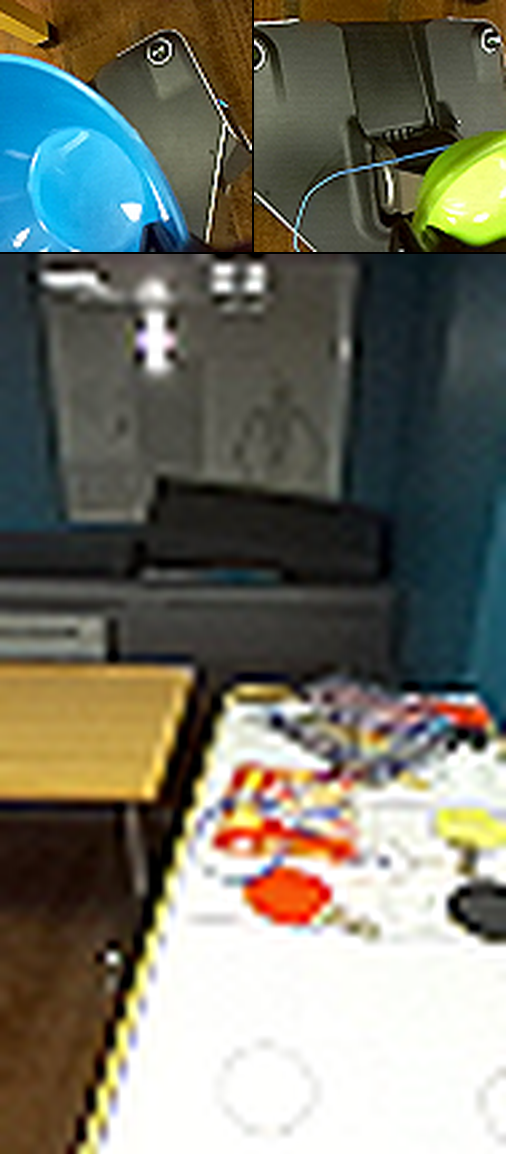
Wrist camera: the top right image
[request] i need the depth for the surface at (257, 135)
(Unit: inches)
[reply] 16
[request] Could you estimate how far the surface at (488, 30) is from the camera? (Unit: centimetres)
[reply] 60
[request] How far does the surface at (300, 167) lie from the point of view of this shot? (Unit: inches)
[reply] 17
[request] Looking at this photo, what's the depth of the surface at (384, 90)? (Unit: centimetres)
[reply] 52
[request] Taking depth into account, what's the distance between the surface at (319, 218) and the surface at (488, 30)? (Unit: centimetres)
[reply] 56
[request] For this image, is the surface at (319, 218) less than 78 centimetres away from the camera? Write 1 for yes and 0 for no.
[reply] 1
